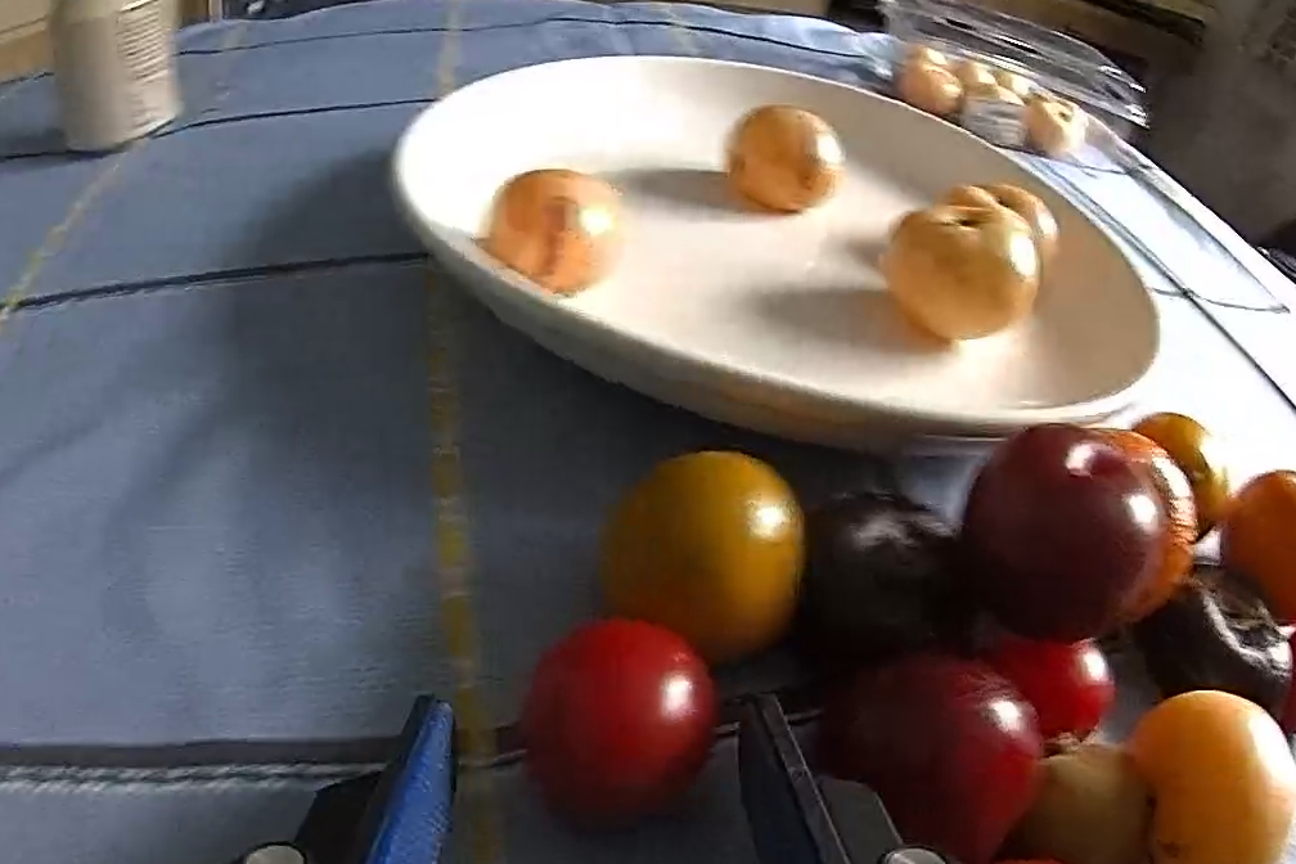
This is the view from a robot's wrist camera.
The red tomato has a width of 3.0 cm.
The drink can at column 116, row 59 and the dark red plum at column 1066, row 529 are 40.4 cm apart.
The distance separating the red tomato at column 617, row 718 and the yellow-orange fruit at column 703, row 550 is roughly 3.2 cm.
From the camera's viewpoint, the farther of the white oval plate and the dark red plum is the white oval plate.
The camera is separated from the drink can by 27.3 cm.
